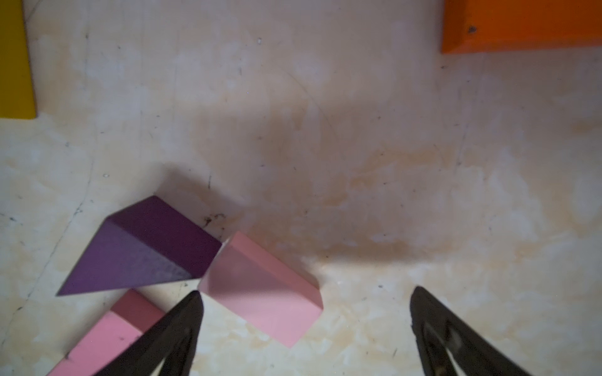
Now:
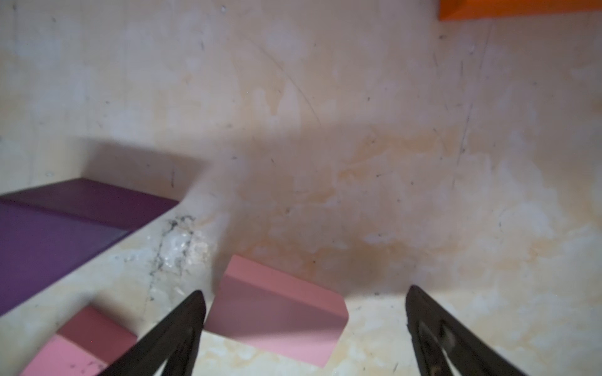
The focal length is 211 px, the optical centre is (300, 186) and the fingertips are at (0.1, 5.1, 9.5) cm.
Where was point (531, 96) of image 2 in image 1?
[520, 119]
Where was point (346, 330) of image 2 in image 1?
[351, 317]
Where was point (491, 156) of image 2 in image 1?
[484, 169]
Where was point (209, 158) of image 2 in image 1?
[241, 165]
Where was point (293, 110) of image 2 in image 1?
[314, 126]
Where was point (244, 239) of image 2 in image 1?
[267, 235]
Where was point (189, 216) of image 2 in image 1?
[222, 214]
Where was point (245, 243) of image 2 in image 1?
[268, 239]
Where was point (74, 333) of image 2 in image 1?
[122, 311]
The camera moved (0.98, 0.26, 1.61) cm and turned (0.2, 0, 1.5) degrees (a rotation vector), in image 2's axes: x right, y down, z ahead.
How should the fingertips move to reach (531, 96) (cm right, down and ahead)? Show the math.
In image 1: (520, 119)
Lens distortion: small, but non-square pixels can throw off triangulation
Depth ≈ 10.4 cm
Right of the camera ≈ 11.4 cm
Down from the camera ≈ -4.1 cm
From the fingertips = (right, down, depth) - fingertips = (11.4, -4.1, 10.4) - (0.1, 5.1, 9.5) = (11.3, -9.2, 0.9) cm
Would closing now pinch that exact spot? no
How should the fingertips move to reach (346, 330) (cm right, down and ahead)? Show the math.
In image 1: (351, 317)
Lens distortion: small
Corrected for the turn = (351, 317) rotated by (-0.2, 0, -1.5) degrees = (355, 317)
Disparity in y = 317 - 330 = -13 px
Pixels from centre = 317 - 186 = 131 px
Depth = (focal length · move down - pixels from centre · move ahead) / disparity = (211 · 0.26 - 131 · 1.61) / (-13) = (54.86 - 210.91) / (-13) = -156.05 / (-13) = 12.0 cm
Right of the camera ≈ 2.6 cm
Down from the camera ≈ 7.6 cm
From the fingertips = (right, down, depth) - fingertips = (2.6, 7.6, 12.0) - (0.1, 5.1, 9.5) = (2.5, 2.5, 2.5) cm
Would closing now pinch that exact spot? no
